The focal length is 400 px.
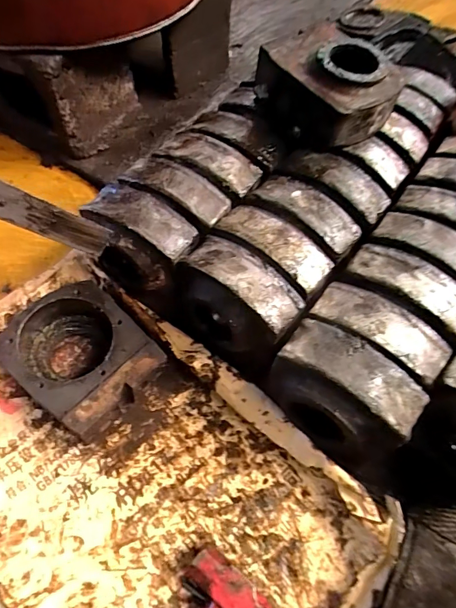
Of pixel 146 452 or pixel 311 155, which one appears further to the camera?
pixel 311 155

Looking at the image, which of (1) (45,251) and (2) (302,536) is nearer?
(2) (302,536)

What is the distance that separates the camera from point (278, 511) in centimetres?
50.2

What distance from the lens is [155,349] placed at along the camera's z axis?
0.547 metres

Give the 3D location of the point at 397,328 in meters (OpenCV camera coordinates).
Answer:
(0.190, 0.028, 0.449)

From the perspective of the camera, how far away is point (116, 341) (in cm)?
54.6

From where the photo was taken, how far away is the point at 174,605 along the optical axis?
1.492ft

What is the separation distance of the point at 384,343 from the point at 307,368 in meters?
0.092

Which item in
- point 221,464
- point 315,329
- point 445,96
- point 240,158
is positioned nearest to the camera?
point 315,329

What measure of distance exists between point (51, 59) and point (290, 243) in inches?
20.55

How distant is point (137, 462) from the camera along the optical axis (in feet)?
1.722

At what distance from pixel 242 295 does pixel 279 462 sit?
0.240 metres

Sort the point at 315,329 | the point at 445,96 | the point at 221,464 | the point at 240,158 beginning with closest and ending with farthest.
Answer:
the point at 315,329 < the point at 221,464 < the point at 240,158 < the point at 445,96

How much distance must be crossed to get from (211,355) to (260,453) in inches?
5.86

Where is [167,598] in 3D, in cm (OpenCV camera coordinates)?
(-7.0, 33.9, 45.8)

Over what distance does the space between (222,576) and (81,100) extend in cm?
79.2

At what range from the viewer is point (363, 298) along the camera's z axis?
18.59 inches

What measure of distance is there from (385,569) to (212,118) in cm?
64.3

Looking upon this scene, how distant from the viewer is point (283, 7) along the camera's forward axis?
1.054m

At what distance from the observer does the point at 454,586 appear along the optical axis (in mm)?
468

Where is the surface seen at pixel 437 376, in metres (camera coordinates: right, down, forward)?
(0.229, 0.079, 0.436)

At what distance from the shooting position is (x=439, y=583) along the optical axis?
46.9 cm

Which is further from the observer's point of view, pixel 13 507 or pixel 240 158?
pixel 240 158
